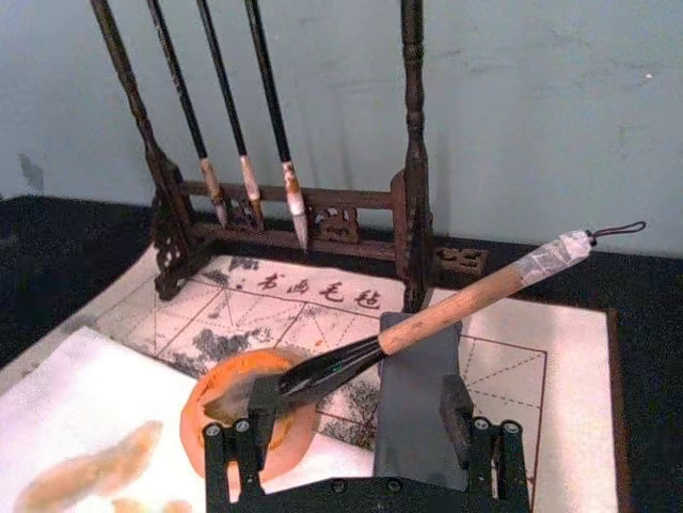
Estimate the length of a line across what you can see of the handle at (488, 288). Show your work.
Actual span ≈ 11.4 cm
Opposite edges: (380, 343), (589, 239)
Span in pixels = √((589 - 380)² + (343 - 239)²) = 233 px
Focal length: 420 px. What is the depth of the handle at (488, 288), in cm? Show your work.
Depth = focal length · actual span / span in pixels = 420 · 11.4 / 233 = 20.5 cm
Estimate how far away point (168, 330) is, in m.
0.394
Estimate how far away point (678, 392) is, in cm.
26.6
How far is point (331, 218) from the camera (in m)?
0.353
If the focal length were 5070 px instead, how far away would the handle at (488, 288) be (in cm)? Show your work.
Depth = focal length · actual span / span in pixels = 5070 · 11.4 / 233 = 248.1 cm
